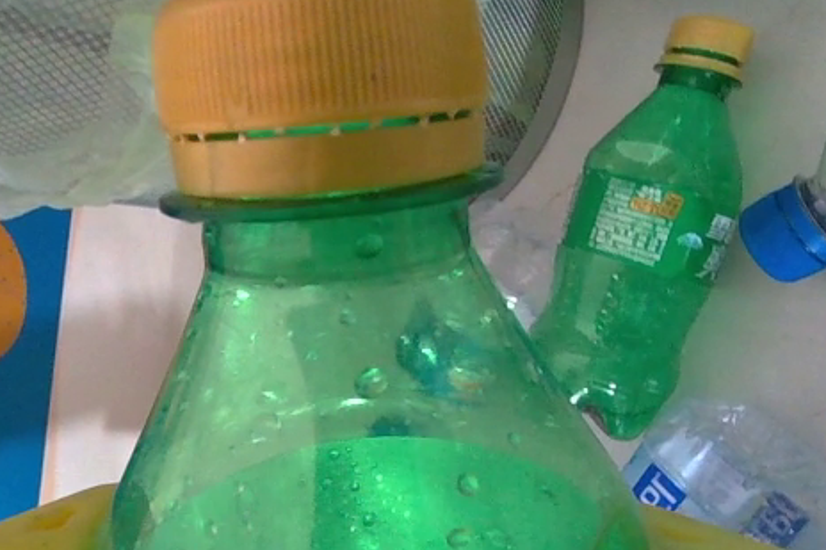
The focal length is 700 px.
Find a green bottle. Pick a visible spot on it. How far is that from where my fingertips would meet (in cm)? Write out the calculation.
Where the fingertips would meet: pixel (375, 533), depth ≈ 9.4 cm
Green bottle: pixel (655, 210), depth ≈ 24.9 cm
Forward = object depth - fingertip depth = 24.9 - 9.4 = 15.5 cm
Right of the fingertips ≈ 10.2 cm
Down from the fingertips ≈ -5.9 cm
Straight-line distance = √(forward² + right² + down²) = √(15.5² + 10.2² + (-5.9)²) = 19.5 cm
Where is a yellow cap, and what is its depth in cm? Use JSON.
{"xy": [323, 79], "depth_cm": 5.7}
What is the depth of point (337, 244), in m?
0.060
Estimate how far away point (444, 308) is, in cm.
6.3
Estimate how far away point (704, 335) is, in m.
0.285
